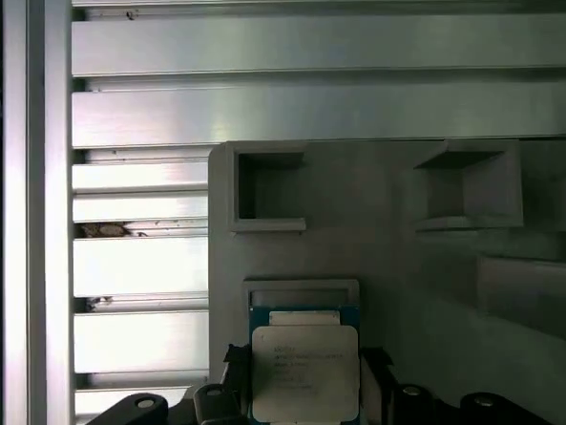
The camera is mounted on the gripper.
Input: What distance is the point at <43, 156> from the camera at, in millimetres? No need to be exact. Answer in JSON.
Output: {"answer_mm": 203}
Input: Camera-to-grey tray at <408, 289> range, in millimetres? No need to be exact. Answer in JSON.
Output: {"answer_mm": 196}
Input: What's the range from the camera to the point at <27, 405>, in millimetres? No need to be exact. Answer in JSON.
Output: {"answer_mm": 195}
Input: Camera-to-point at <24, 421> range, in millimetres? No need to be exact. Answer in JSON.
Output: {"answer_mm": 194}
